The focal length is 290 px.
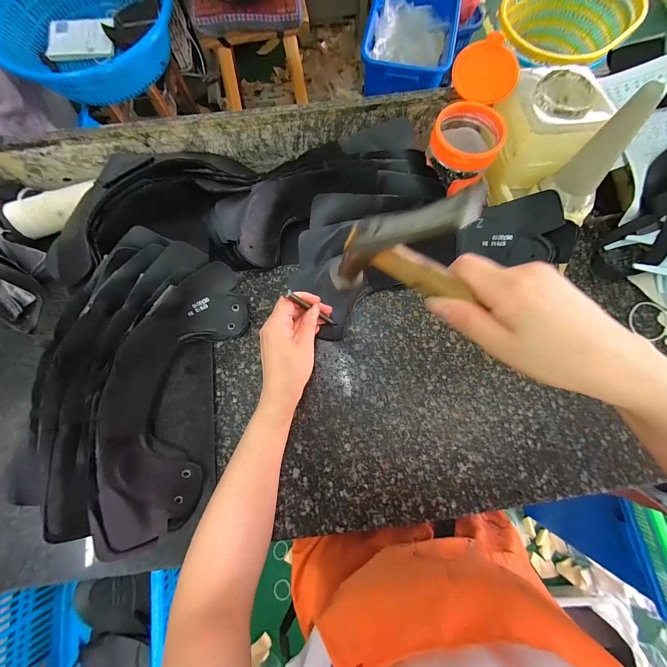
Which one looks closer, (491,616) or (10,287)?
(491,616)

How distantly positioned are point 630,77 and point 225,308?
2.012 feet

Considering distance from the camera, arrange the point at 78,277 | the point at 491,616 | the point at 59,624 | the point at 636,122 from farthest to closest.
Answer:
1. the point at 59,624
2. the point at 78,277
3. the point at 636,122
4. the point at 491,616

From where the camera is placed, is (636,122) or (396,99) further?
(396,99)

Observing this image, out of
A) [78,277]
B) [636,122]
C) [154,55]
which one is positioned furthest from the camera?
[154,55]

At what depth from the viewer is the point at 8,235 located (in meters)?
0.40

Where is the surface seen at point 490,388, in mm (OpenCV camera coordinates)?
(199, 70, 363)

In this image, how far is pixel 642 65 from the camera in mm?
381

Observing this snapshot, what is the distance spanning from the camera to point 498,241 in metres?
0.33

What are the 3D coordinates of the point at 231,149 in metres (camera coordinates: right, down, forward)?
(-0.153, -0.277, 0.430)

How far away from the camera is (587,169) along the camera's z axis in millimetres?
321

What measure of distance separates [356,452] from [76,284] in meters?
0.39

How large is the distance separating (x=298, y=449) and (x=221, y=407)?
11.2cm

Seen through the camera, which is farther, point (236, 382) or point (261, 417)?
point (236, 382)

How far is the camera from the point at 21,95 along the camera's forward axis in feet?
3.76

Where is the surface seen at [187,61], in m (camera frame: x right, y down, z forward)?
(-0.668, -1.246, 1.310)

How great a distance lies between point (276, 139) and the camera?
422 millimetres

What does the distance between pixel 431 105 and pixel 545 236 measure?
0.26m

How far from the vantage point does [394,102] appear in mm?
397

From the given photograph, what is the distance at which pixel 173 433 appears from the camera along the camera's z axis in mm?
362

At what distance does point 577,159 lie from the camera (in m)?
0.32

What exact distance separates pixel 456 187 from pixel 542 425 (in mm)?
319

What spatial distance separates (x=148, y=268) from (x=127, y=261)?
21mm
